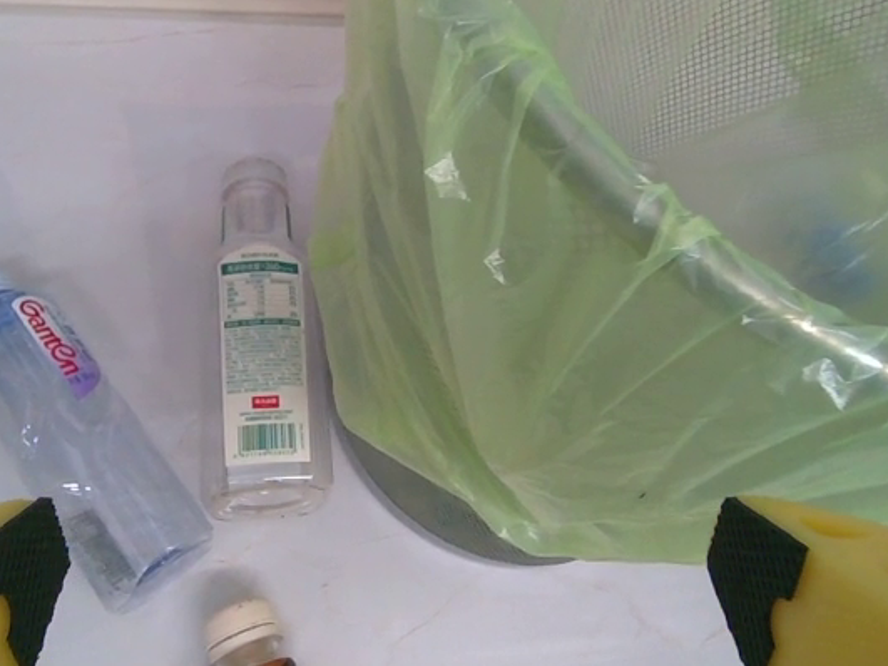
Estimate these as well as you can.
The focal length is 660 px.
In the pointing direction, the distance still to close between the jaws and the blue-red logo is 0.197 m.
The remaining forward travel before the fingers are even with the white label is 0.194 m.
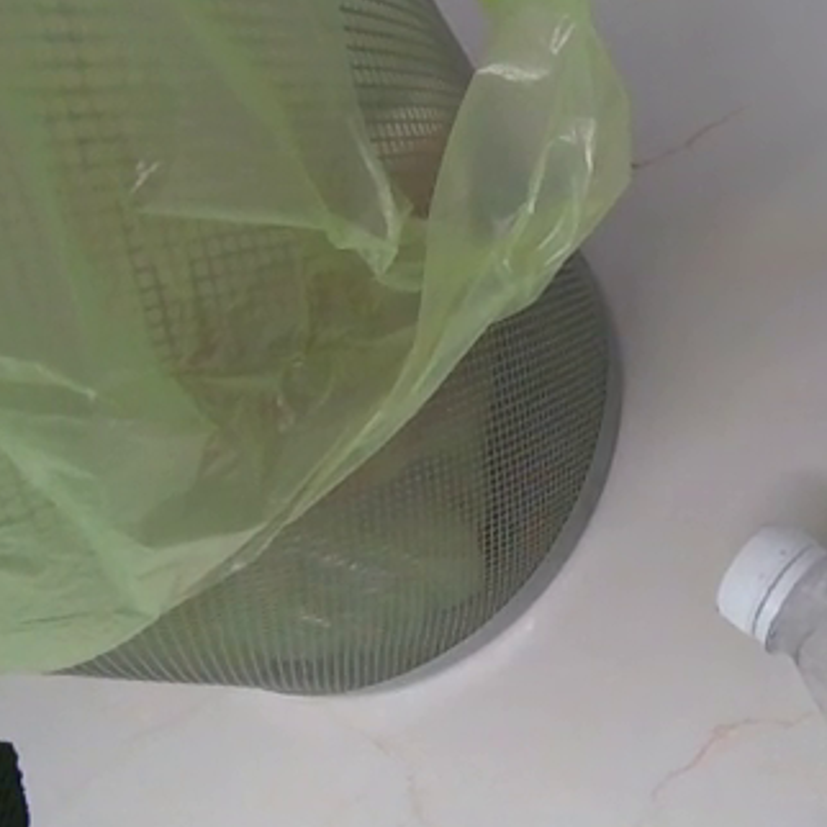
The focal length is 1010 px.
In the pointing direction, the distance still to close between the jaws and the lime-green bag at (73, 337) is 0.061 m.
The remaining forward travel before the fingers are even with the white cap at (769, 584) is 0.154 m.
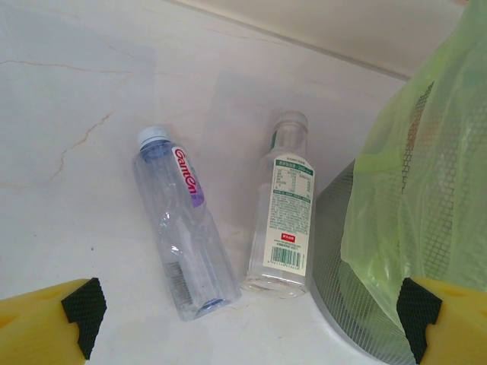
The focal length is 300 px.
In the pointing direction, the distance still to close between the jaws and the red-lettered label at (186, 173) is 0.178 m.
The remaining forward travel before the fingers are even with the white-green label at (285, 209) is 0.162 m.
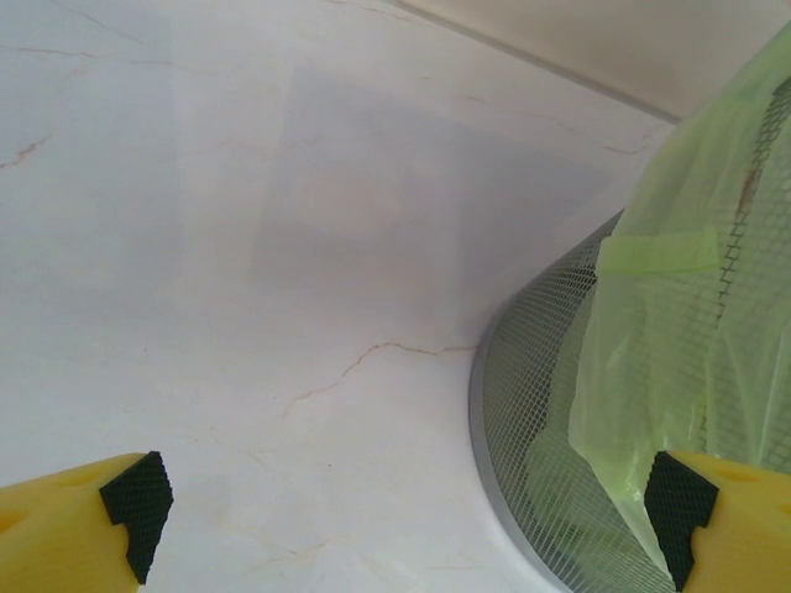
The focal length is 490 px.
In the pointing direction, the distance still to close between the jaws and the bin at (581, 407) is 0.072 m.
